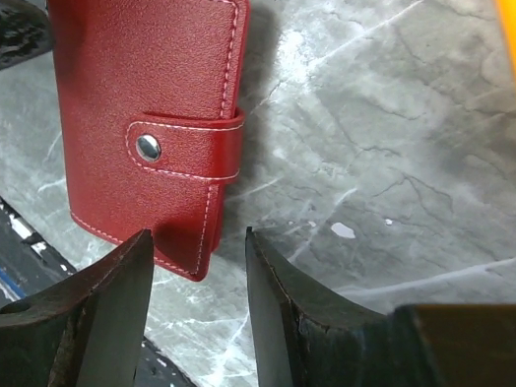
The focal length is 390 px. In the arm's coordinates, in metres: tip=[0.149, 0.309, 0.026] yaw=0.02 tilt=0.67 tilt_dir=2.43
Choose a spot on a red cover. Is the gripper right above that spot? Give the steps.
Red cover: at (150, 33)
Spot straight below the gripper: (199, 239)
Error right in the picture: about -0.012 m
Error up in the picture: about 0.074 m
Picture right, in the arm's axes = (cos(yaw), sin(yaw)) = (cos(0.02), sin(0.02)) = (1.000, 0.020)
Picture up, in the arm's axes = (-sin(yaw), cos(yaw)) = (-0.020, 1.000)
Move = error right * picture right + error up * picture up = -0.012 * (1.000, 0.020) + 0.074 * (-0.020, 1.000) = (-0.013, 0.074) m
Target = tip + move = (0.149, 0.309) + (-0.013, 0.074) = (0.136, 0.383) m
Distance to move = sqrt((-0.013)^2 + 0.074^2) = 0.075 m
Lined up (within 0.02 m)? 0.075 >= 0.02, so no
